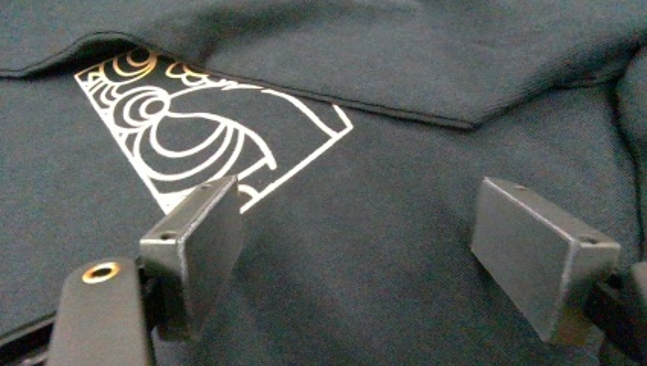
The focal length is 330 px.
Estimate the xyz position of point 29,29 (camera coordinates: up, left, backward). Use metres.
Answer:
(0.082, 0.158, -0.178)

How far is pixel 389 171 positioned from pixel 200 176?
69mm

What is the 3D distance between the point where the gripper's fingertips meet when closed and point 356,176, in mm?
11

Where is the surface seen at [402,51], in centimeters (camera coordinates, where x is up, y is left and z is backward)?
(5.6, -3.4, -14.0)

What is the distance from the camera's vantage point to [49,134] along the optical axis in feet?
0.458

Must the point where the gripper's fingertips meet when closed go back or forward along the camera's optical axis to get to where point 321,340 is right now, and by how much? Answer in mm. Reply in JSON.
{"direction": "back", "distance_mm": 20}

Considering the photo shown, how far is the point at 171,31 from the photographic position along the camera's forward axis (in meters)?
0.138

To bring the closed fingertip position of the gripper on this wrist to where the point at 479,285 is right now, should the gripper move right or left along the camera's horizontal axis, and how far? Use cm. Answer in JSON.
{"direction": "right", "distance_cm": 3.7}

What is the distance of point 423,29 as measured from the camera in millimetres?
146

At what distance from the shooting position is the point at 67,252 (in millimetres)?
112

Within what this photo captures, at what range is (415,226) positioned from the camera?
10.7 cm

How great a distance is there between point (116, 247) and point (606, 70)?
0.186 metres

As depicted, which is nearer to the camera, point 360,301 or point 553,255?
point 553,255

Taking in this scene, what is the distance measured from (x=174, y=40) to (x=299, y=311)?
12.0cm

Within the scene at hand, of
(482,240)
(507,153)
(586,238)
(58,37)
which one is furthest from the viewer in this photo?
(58,37)

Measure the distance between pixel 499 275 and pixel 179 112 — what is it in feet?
0.429

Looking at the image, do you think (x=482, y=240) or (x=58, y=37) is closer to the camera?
(x=482, y=240)

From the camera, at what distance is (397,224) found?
0.352 ft

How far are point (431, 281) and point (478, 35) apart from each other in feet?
0.322

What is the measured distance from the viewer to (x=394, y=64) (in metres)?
0.137

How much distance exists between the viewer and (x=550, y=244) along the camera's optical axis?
6.4 cm

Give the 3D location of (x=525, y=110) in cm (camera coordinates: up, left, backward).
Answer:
(2.7, -7.6, -12.3)

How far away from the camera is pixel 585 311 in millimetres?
62

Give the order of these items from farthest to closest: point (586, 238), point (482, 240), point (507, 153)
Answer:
point (507, 153)
point (482, 240)
point (586, 238)

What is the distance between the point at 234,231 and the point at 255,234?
2.2 cm

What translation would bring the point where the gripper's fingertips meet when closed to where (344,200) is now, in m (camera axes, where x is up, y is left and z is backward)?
(0.000, 0.002, -0.001)
